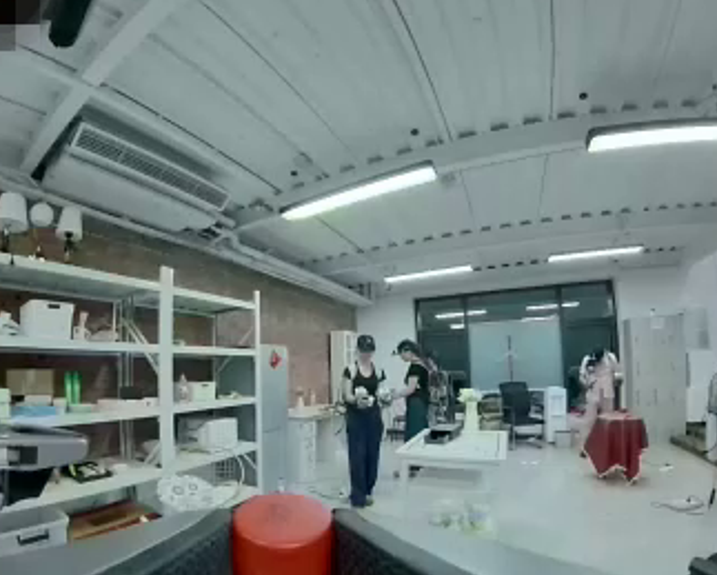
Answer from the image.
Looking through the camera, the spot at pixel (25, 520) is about 0.9 meters away.
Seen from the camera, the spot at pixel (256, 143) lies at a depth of 2.3 meters.
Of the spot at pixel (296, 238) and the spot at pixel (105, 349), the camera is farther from the spot at pixel (296, 238).
